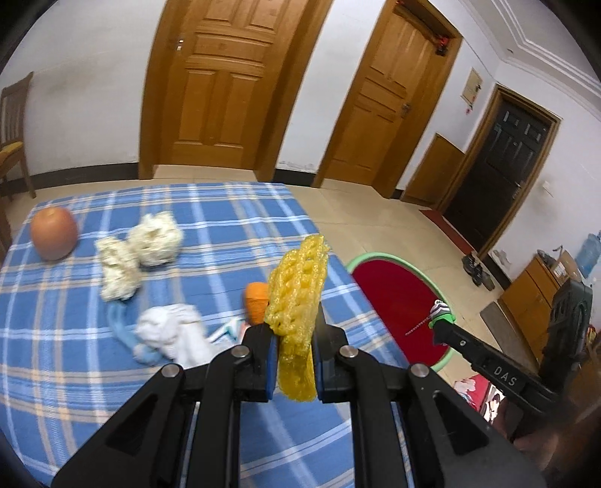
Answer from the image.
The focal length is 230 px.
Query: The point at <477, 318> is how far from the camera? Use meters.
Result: 1.240 m
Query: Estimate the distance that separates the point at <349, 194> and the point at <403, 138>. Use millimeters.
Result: 843 mm
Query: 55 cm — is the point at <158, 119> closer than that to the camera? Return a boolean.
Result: false
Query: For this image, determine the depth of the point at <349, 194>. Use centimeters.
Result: 200.4 cm
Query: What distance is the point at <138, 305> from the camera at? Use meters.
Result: 0.192 m
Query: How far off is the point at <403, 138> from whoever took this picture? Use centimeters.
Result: 193.9 cm
